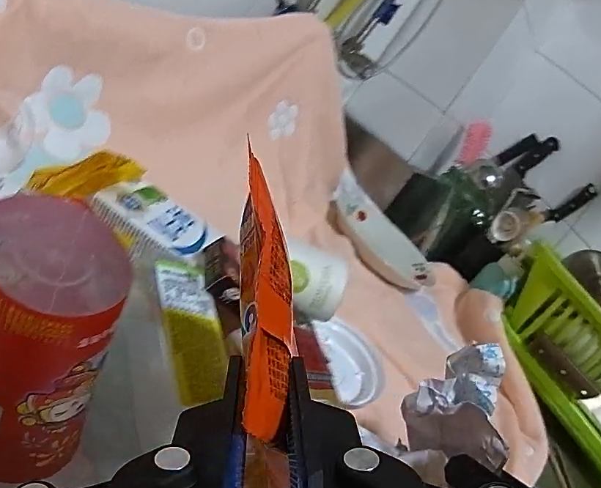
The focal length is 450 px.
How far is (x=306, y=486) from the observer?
0.072 m

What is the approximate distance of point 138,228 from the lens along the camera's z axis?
0.940ft

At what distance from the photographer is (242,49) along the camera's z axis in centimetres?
48.0

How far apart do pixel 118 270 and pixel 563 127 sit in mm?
911

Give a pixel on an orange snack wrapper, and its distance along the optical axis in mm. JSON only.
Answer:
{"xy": [264, 282], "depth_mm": 118}

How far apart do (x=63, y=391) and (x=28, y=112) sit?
0.328m

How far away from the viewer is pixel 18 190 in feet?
0.665

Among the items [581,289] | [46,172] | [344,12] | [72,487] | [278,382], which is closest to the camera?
[278,382]

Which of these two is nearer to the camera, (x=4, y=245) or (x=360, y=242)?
(x=4, y=245)

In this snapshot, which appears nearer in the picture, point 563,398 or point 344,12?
point 563,398

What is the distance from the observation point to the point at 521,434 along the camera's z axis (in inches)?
18.81

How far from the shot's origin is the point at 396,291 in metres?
0.585

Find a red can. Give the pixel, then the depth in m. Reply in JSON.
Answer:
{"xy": [23, 341], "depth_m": 0.108}

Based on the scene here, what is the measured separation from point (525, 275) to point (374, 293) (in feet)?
0.975

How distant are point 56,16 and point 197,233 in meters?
0.239

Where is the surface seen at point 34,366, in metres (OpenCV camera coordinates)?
(-0.078, 0.036, 0.114)

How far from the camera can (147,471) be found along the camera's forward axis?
2.72 inches

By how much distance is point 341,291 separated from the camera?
1.096 feet

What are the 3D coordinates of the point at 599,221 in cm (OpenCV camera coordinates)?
(59.4, -4.8, 75.6)
